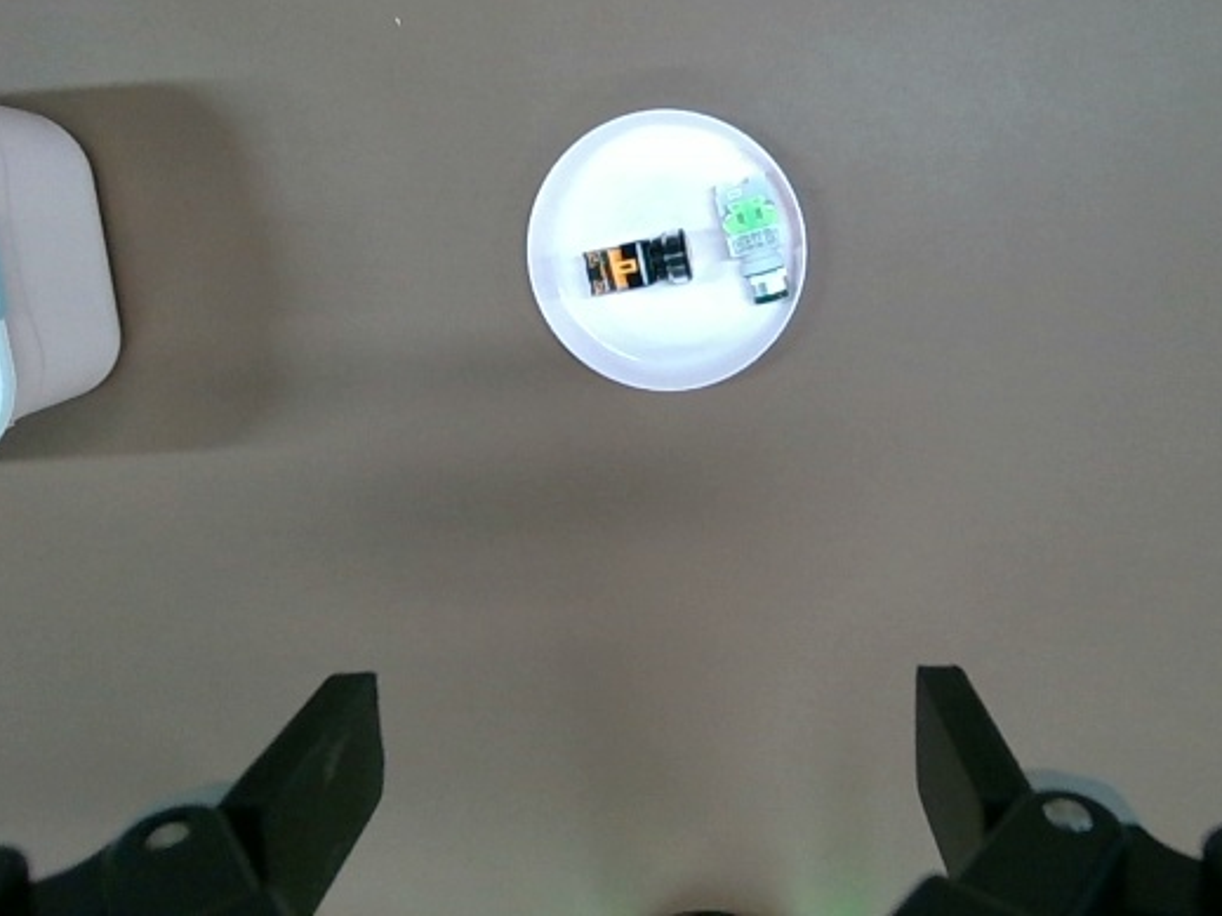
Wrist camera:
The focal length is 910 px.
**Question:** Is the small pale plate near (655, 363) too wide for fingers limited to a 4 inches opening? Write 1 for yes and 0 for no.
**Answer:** 1

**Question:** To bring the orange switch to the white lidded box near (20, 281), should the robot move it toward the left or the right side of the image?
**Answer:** Left

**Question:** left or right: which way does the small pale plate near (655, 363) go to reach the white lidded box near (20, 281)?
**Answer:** Left

